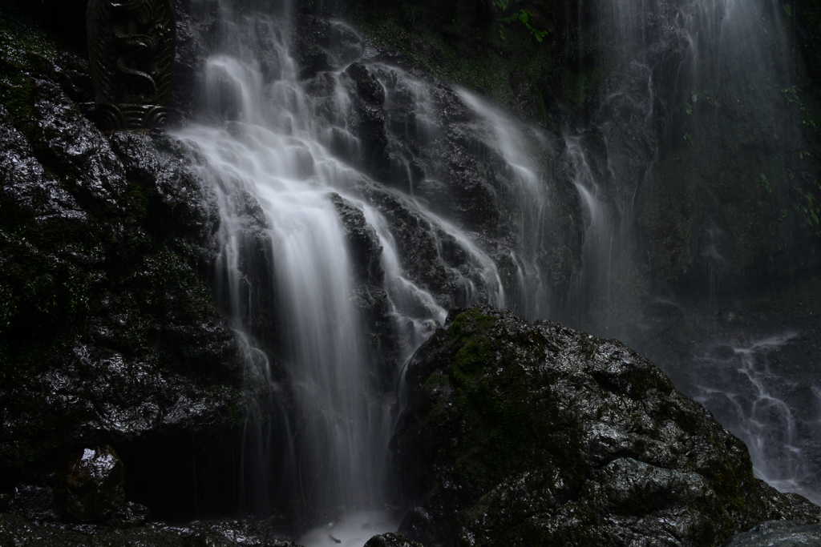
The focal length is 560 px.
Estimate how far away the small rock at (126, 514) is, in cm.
392.6
